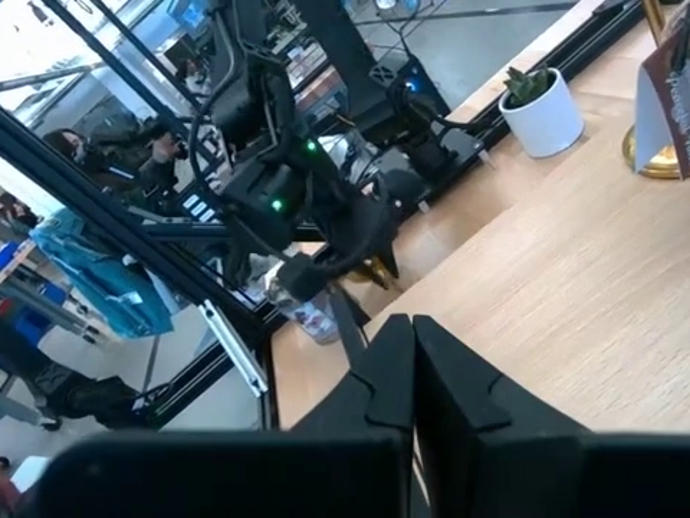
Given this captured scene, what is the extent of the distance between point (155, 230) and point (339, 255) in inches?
10.38

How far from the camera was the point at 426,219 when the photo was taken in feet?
2.088

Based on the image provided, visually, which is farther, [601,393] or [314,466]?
[601,393]

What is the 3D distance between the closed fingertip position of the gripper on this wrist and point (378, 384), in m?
0.040

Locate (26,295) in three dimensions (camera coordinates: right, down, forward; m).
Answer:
(-2.967, 0.343, 4.508)

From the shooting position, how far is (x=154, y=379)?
3.182 meters

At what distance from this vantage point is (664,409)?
15.1 centimetres

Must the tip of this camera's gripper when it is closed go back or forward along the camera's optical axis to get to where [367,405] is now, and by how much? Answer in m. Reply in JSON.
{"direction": "back", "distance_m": 0.044}

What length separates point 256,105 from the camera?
1.407 feet

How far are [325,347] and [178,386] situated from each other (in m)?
0.303

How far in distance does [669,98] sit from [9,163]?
630mm

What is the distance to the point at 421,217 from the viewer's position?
0.646 metres

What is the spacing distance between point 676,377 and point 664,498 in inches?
6.08

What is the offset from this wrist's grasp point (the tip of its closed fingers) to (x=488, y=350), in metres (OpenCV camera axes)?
(0.053, 0.026, 0.114)

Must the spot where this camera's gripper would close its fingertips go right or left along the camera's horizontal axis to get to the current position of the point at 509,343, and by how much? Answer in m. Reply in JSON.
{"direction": "right", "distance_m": 0.061}

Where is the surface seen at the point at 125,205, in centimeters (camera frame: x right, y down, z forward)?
(-27.8, -6.9, 61.0)

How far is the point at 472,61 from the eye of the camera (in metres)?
3.236

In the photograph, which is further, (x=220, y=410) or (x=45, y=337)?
(x=45, y=337)

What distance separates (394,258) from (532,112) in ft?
0.753

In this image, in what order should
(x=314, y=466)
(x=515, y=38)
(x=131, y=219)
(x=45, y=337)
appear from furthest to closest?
(x=45, y=337), (x=515, y=38), (x=131, y=219), (x=314, y=466)

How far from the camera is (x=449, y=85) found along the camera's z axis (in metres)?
3.209

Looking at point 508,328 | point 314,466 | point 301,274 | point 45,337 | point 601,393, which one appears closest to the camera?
point 314,466

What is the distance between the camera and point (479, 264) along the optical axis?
27.0cm

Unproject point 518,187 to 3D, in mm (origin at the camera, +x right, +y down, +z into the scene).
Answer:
(207, -85, 546)

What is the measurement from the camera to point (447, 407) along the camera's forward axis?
7.2 cm

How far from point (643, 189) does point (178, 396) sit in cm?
69.8

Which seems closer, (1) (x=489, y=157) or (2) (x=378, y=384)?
(2) (x=378, y=384)
